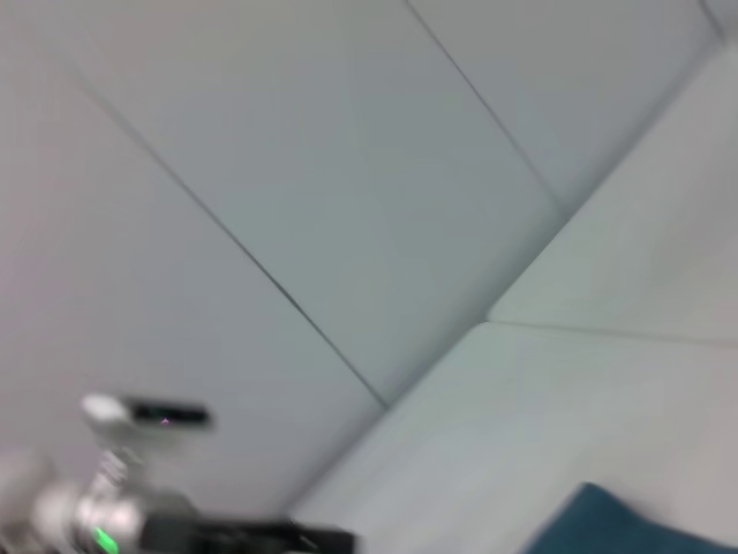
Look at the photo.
The point at 377,346 and the shirt seen at 627,524: which one is nearer to the camera?
Answer: the shirt seen at 627,524
How much distance separates the camera from the point at 296,272 in inches? A rough figure will do.
Answer: roughly 34 inches
Kindly provide the distance between the point at 558,388 and the shirt seen at 627,524. (in inches) A rough figure will do.
Answer: roughly 8 inches
I'm wondering how far the point at 68,301 is from the point at 296,272. (in inches) A rough figure will do.
Answer: roughly 10 inches
From the camera, how far is the point at 68,301 in inches? A rough figure will do.
Answer: roughly 31 inches
What's the range from the camera to the point at 87,147 in inches? A rough figure will do.
Answer: roughly 31 inches
How far away from the viewer does the point at 546,332 sit in inches? A rough figure will do.
Answer: roughly 31 inches
If I drew a straight line from the point at 87,147 to the point at 546,332, how long would it be in inches? A rough figure will do.
Answer: roughly 22 inches
